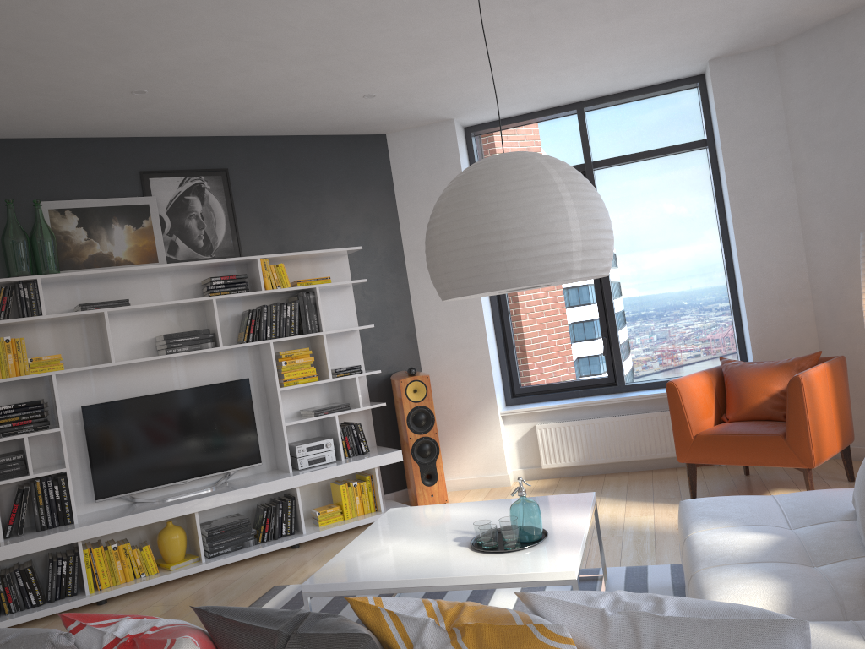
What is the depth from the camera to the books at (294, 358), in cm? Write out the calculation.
Edge pixels: (278, 360), (312, 356)
True size across the line of sight ~ 25.3 cm
Size in the image = sqrt((312 - 278)**2 + (360 - 356)**2) = 34 px
Focal length ~ 750 px
Depth = focal length * true size / size in the image = 750 * 25.3 / 34 = 558.1 cm
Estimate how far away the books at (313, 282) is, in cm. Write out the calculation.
Edge pixels: (291, 284), (331, 280)
True size across the line of sight ~ 30.2 cm
Size in the image = sqrt((331 - 291)**2 + (284 - 280)**2) = 40 px
Depth = focal length * true size / size in the image = 750 * 30.2 / 40 = 566.2 cm
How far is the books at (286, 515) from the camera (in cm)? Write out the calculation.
Edge pixels: (284, 495), (287, 535)
True size across the line of sight ~ 28.4 cm
Size in the image = sqrt((287 - 284)**2 + (535 - 495)**2) = 40 px
Depth = focal length * true size / size in the image = 750 * 28.4 / 40 = 532.5 cm
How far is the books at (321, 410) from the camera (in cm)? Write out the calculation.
Edge pixels: (300, 414), (350, 406)
True size across the line of sight ~ 38.0 cm
Size in the image = sqrt((350 - 300)**2 + (414 - 406)**2) = 51 px
Depth = focal length * true size / size in the image = 750 * 38.0 / 51 = 558.8 cm
